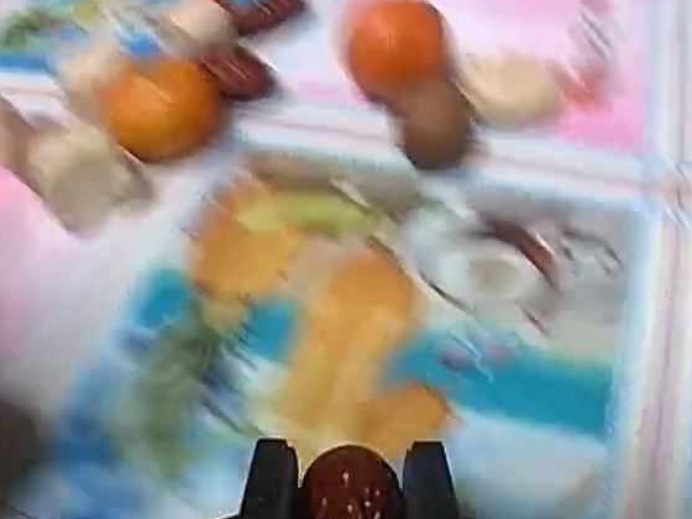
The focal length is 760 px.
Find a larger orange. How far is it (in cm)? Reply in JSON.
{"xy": [394, 35], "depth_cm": 21.4}
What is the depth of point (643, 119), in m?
0.221
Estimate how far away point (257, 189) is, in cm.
21.5
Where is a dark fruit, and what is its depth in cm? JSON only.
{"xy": [354, 503], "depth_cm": 10.9}
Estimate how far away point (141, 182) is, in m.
0.222
